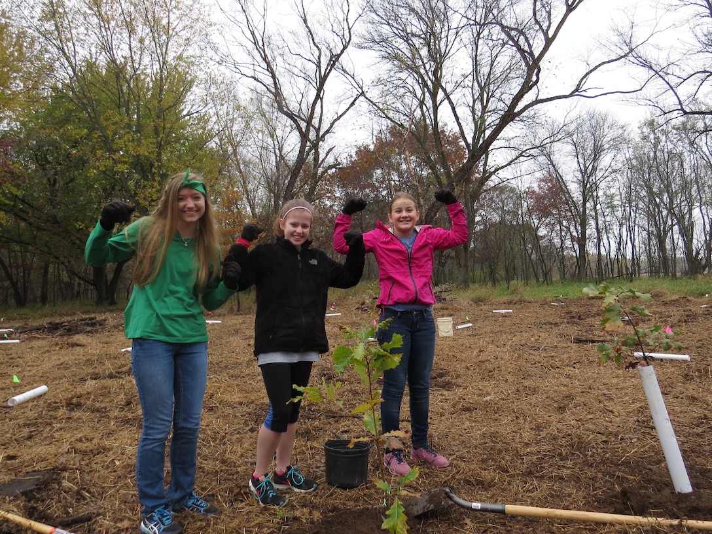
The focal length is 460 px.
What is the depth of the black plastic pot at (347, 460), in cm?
265.2
